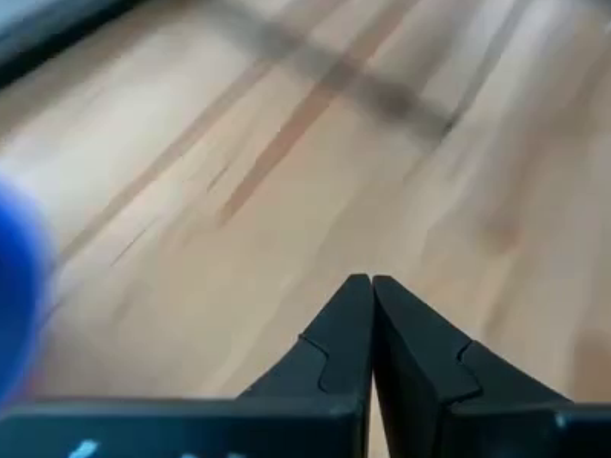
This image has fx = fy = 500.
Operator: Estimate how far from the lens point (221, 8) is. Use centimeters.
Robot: ~37.4 centimeters.
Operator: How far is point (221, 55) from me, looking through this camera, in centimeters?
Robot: ~34.3 centimeters.
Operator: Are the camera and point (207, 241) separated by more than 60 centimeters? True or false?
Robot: False.
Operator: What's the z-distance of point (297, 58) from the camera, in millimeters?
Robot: ~357 millimeters.
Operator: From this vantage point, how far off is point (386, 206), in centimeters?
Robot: ~29.0 centimeters.
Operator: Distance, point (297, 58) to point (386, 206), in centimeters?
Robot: ~13.9 centimeters.
